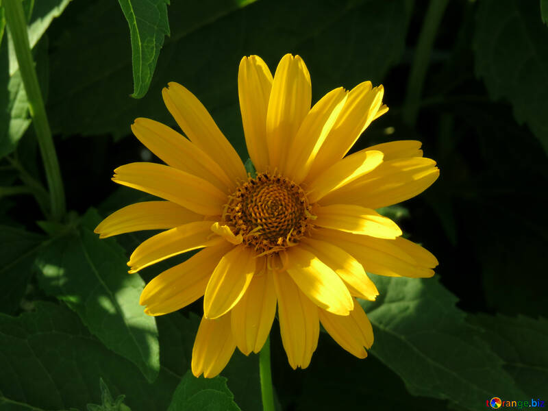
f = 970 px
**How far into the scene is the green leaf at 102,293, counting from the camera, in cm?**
It's about 21.0 cm away.

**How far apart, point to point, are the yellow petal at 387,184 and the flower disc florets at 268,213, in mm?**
My estimate is 29 mm.

